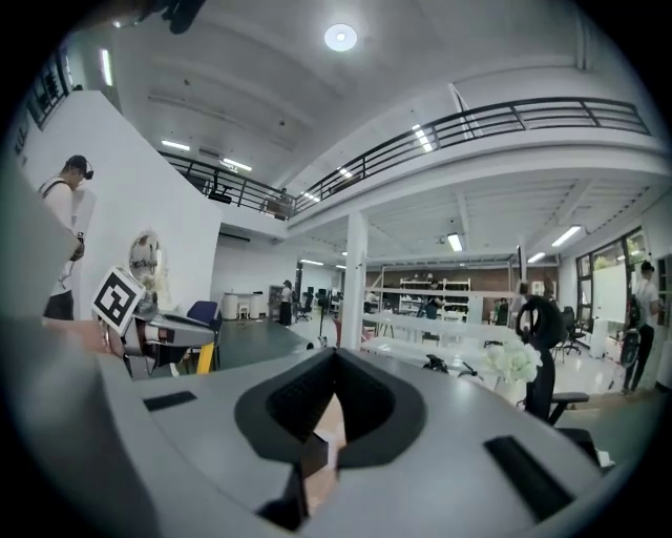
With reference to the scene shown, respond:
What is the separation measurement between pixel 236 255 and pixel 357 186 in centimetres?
415.9

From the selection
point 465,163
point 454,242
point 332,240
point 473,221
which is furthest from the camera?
point 332,240

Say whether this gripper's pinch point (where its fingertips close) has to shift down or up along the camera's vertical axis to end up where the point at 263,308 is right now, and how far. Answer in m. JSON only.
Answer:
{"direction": "down", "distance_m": 1.240}

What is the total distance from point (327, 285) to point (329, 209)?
543.0 centimetres

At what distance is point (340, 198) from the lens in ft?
8.590

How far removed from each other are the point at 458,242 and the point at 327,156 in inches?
222.04

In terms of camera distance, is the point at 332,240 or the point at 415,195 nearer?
the point at 415,195

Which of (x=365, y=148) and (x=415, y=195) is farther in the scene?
(x=365, y=148)

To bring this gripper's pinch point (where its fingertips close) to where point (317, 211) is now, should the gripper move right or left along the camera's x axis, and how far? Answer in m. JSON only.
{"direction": "left", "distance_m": 0.439}

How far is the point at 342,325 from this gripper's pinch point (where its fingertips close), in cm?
240.0

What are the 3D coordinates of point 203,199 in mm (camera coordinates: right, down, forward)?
(-1888, -984, 1682)

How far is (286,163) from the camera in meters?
5.479

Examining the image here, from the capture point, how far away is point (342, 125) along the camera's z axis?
339.3 cm

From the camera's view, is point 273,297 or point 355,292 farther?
point 273,297

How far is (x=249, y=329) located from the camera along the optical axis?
347.4 cm

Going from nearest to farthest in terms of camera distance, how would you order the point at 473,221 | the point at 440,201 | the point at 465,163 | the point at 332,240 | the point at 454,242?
the point at 465,163 → the point at 440,201 → the point at 473,221 → the point at 454,242 → the point at 332,240

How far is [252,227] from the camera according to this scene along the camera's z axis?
3.557 meters

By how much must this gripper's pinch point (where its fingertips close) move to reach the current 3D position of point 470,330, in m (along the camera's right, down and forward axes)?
(1.656, 0.705, 1.469)

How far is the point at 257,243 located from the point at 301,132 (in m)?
4.146

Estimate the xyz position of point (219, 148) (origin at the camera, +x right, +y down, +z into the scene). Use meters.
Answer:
(-4.661, -4.742, 4.377)

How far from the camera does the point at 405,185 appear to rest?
6.128 ft

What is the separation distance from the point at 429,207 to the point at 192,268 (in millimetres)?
3774

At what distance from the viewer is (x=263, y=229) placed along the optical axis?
3.742 m

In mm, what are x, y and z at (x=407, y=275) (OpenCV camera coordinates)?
(3181, 268, 7003)

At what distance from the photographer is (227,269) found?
4206 mm

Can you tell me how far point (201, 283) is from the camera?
1688mm

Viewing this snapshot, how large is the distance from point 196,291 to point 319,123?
568.1cm
